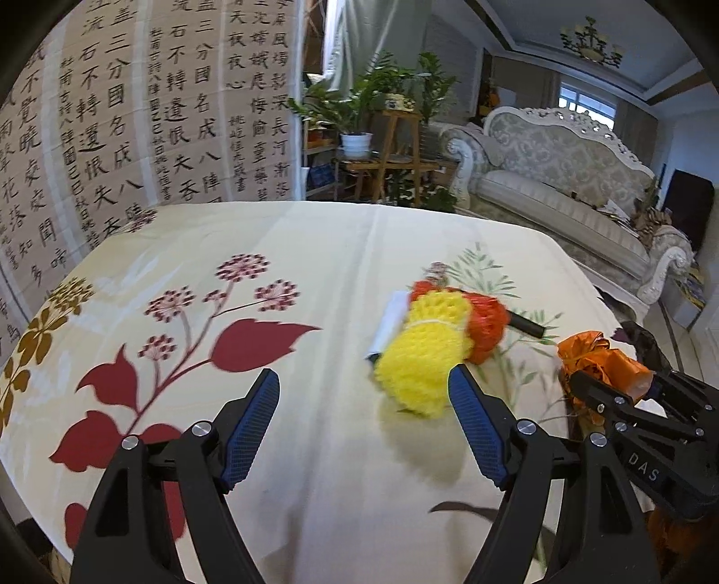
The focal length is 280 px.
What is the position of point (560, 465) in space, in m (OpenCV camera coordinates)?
(0.060, 0.050, 0.056)

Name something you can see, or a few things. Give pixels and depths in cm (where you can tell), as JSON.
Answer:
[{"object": "pale sofa", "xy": [561, 179], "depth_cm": 155.5}, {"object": "calligraphy screen", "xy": [113, 126]}, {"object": "white paper", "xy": [393, 321], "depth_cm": 20.6}, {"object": "wooden stand", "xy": [391, 134], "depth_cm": 114.9}, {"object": "yellow foam net", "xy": [422, 354]}, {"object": "orange-red foam net", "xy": [488, 321]}]

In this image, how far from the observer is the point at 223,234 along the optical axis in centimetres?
32.5

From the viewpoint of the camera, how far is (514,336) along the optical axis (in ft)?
0.714

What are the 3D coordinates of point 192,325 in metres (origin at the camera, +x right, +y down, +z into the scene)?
(-0.146, 0.020, 0.203)

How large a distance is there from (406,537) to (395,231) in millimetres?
331

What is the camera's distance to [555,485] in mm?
116

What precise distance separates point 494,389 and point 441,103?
1575 mm

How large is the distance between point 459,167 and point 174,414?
6.120ft

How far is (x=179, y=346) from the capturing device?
185 mm

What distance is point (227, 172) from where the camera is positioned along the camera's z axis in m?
0.849

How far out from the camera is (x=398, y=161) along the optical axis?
1272mm

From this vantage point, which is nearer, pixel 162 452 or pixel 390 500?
pixel 162 452

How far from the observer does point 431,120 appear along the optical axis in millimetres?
1278

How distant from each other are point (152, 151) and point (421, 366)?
0.967 meters

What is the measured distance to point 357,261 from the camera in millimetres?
290

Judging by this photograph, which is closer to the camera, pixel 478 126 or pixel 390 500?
pixel 390 500

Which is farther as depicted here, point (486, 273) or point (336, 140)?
point (336, 140)
